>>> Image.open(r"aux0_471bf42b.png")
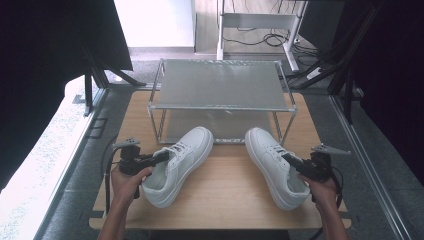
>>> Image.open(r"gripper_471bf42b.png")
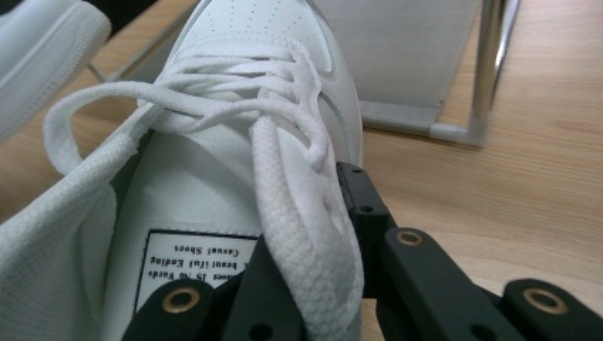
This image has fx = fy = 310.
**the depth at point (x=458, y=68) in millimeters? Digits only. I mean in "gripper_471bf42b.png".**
261

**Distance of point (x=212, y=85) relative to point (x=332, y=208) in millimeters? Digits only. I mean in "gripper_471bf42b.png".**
60

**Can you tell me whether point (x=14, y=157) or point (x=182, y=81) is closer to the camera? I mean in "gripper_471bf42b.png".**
point (x=182, y=81)

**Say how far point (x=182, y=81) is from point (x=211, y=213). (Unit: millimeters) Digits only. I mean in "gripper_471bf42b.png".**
47

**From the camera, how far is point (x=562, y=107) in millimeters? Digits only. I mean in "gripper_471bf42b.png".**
212

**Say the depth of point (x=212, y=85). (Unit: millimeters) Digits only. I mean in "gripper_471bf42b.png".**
104

